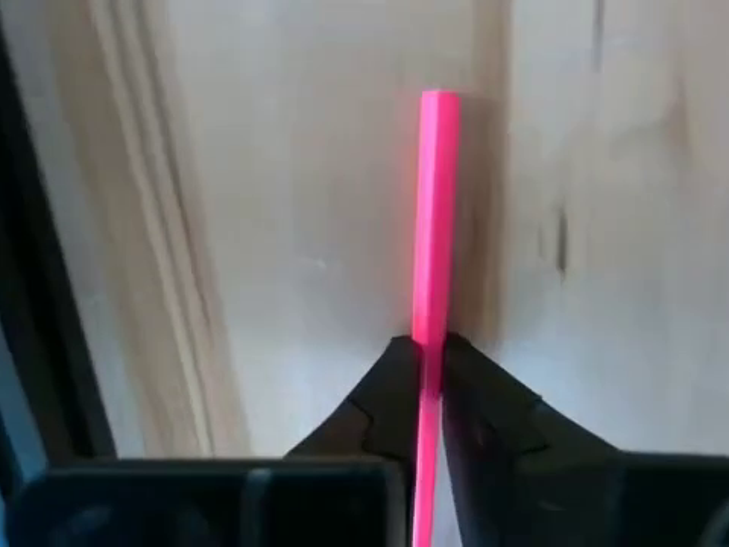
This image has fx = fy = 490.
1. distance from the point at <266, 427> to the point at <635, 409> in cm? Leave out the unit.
8
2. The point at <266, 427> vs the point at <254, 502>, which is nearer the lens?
point at <254, 502>
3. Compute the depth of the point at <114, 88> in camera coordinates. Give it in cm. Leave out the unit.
9
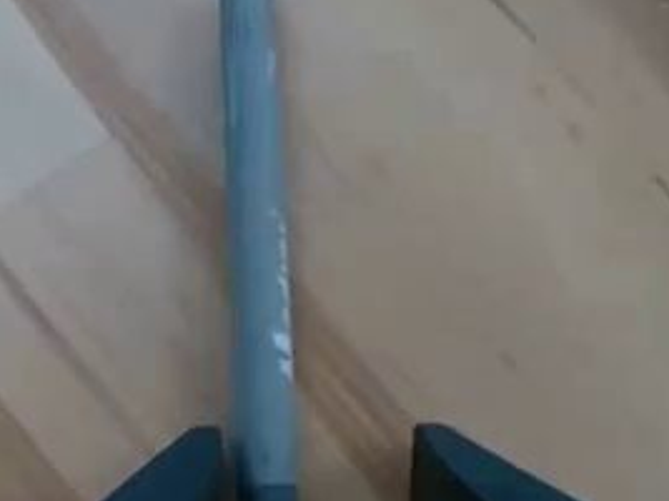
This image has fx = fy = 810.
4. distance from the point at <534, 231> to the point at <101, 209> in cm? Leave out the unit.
6
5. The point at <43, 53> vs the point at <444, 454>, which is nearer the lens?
point at <444, 454>
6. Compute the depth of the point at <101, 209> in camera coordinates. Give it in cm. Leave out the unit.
12
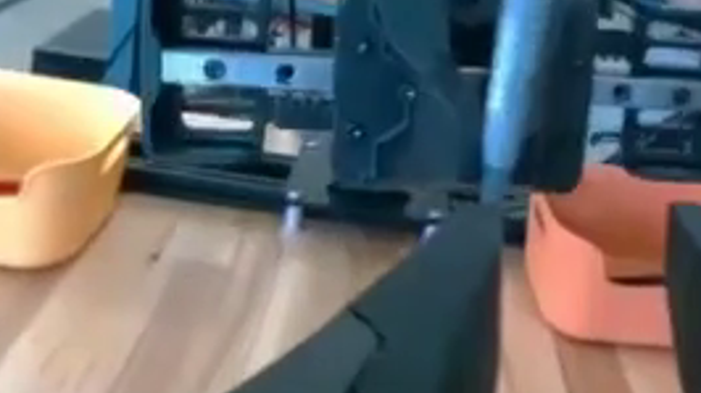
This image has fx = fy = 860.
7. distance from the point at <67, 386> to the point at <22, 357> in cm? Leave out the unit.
4
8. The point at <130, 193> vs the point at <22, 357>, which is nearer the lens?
point at <22, 357>
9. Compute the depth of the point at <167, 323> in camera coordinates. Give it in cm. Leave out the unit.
54
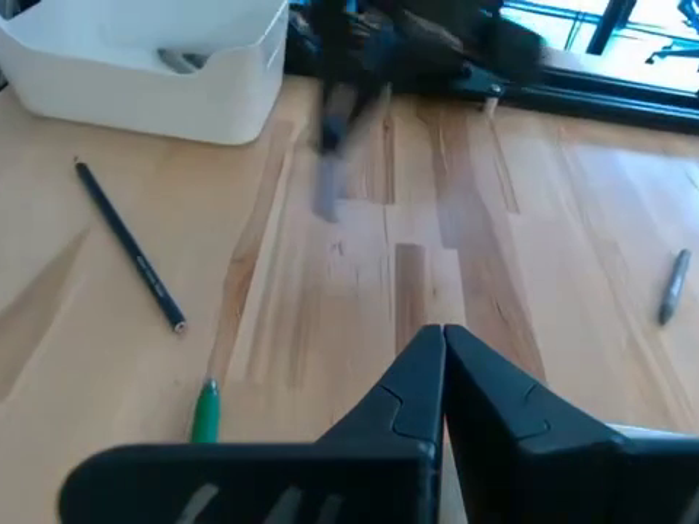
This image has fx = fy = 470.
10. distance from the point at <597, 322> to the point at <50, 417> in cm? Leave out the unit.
31
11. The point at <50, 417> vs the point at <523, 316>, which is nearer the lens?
point at <50, 417>
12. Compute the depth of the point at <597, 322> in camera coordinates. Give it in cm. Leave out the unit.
29
